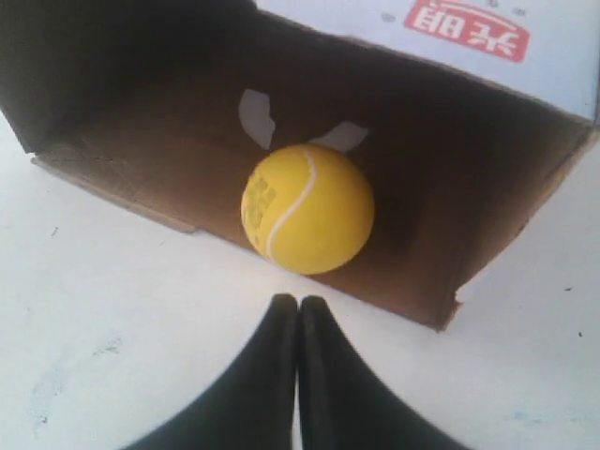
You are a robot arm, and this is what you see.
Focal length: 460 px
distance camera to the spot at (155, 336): 19 centimetres
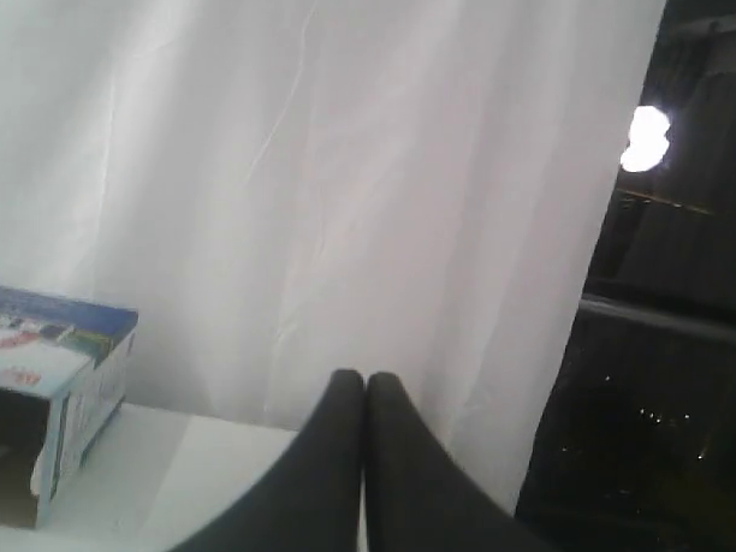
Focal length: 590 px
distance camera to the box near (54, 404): 50 centimetres
